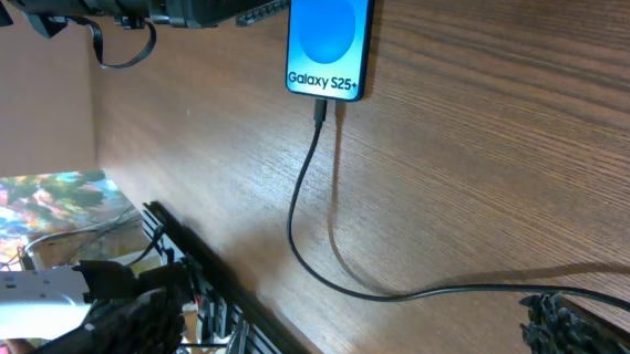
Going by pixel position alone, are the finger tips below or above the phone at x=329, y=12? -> Below.
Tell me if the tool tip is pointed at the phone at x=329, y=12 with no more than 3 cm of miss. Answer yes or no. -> No.
